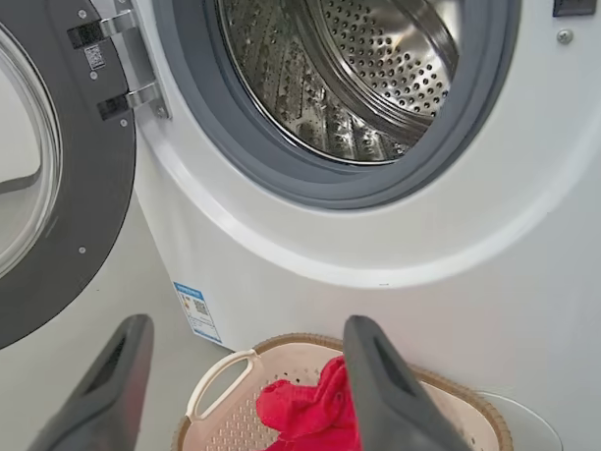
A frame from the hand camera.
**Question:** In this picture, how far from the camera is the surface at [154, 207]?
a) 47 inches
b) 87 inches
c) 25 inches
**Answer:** c) 25 inches

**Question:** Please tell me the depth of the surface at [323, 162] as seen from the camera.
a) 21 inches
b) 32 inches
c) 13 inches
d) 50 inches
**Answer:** a) 21 inches

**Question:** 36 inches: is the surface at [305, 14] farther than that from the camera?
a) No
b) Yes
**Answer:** a) No

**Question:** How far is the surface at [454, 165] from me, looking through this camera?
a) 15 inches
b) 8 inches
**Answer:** a) 15 inches

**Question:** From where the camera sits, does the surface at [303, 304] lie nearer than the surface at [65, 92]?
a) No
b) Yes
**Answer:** a) No

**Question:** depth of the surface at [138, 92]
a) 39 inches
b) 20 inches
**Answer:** b) 20 inches

